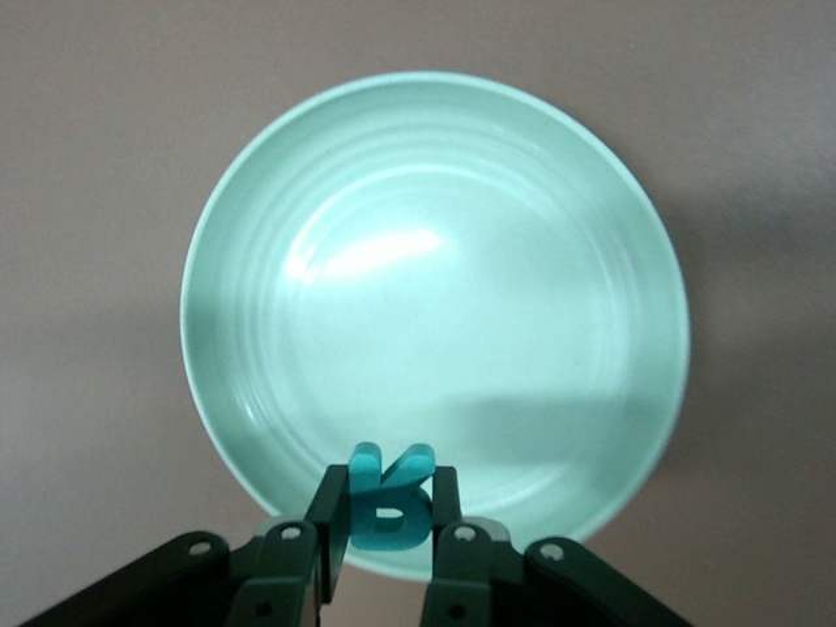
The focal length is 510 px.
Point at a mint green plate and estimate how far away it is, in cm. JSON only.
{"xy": [427, 261], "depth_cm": 21.1}
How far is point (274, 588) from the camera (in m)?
0.095
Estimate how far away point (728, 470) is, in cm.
20.6
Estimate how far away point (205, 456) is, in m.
0.256
